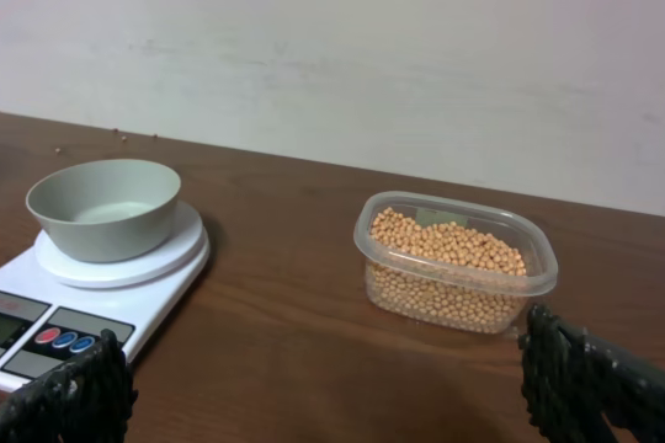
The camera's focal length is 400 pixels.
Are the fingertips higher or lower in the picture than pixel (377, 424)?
higher

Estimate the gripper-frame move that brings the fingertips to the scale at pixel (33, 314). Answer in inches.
8.2 to the left; 4.6 down; 6.5 forward

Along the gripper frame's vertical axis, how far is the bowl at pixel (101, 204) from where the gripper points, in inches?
3.0 down

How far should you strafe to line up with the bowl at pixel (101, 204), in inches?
8.1 to the left

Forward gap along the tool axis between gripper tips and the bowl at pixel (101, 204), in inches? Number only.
11.1

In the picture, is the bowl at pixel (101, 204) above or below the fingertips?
above

